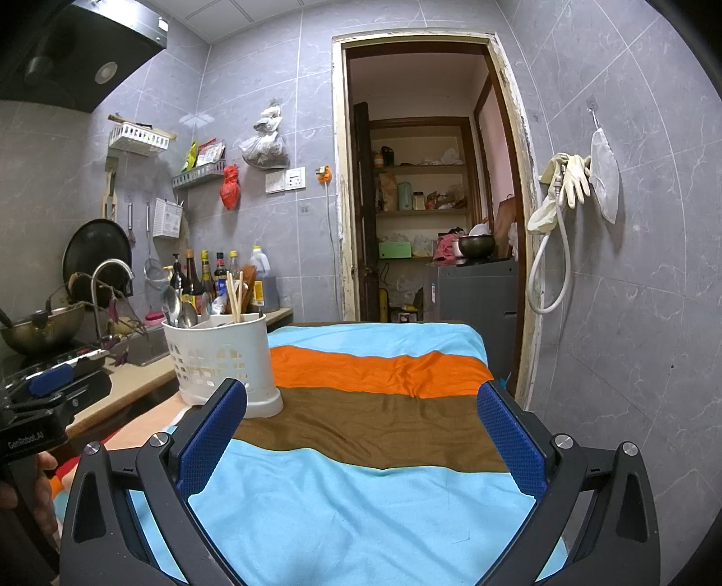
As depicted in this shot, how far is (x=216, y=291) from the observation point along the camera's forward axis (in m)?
1.022

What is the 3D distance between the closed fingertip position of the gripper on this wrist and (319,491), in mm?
143

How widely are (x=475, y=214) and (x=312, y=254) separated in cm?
156.7

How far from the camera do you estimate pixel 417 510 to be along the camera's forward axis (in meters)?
0.168

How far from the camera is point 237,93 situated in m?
0.956

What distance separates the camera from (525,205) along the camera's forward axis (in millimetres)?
880

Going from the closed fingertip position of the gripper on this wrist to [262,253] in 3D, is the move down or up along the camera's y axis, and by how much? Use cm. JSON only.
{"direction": "up", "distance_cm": 21.6}

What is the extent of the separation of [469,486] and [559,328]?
37.86 inches

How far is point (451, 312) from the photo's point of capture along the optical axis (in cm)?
132.1

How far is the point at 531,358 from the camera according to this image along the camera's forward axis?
0.933 meters

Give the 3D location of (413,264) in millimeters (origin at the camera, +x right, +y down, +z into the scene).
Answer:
(438, -290, 2189)

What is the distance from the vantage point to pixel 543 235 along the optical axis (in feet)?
2.676

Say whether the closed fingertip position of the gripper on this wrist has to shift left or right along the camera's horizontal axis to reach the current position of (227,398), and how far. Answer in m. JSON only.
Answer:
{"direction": "left", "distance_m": 0.050}

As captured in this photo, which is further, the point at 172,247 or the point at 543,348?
the point at 172,247

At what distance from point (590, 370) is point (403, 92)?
2.401 metres

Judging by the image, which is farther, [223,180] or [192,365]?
[223,180]

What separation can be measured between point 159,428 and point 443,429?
356 mm

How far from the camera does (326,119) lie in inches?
36.45

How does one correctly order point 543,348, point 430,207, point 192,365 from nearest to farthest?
point 192,365, point 543,348, point 430,207

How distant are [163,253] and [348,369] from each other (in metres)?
1.003

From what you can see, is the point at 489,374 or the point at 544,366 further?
the point at 544,366

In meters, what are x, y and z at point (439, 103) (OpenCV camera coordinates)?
(0.695, -1.687, 1.861)

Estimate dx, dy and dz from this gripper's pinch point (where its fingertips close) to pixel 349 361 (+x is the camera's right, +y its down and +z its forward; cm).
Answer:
(-1.8, 7.7, 38.0)

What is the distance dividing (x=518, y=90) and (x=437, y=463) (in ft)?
4.192

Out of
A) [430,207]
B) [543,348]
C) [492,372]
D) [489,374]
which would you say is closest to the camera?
[489,374]

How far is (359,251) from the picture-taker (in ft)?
3.596

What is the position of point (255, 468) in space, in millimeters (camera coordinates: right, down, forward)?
(-100, 163, 221)
